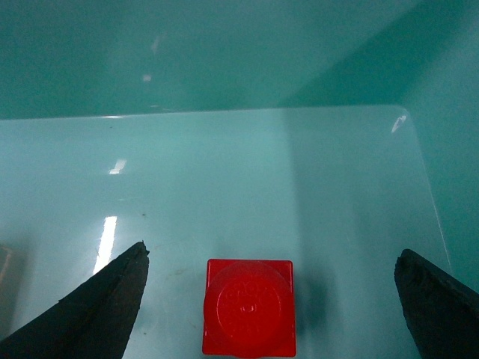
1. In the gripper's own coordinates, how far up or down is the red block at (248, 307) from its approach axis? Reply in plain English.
Should be 2.1 centimetres down.
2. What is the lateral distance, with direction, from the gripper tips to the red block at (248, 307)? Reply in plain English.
0.7 centimetres left, approximately.
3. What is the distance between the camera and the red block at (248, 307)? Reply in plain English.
It's roughly 10.8 centimetres from the lens.
